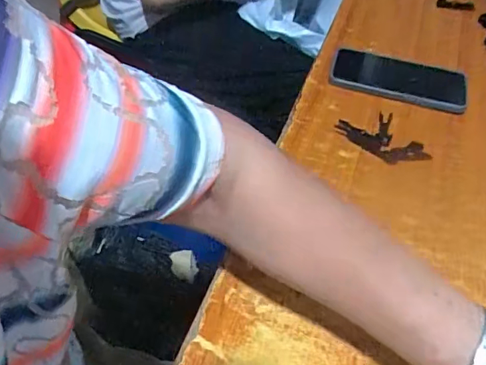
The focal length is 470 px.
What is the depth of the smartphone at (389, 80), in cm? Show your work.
Edge pixels: (332, 65), (467, 95)
Real span across the line of sight ≈ 17.5 cm
Span in the image = √((467 − 332)² + (95 − 65)²) = 138 px
Depth = focal length × real span / span in the image = 470 × 17.5 / 138 = 59.6 cm
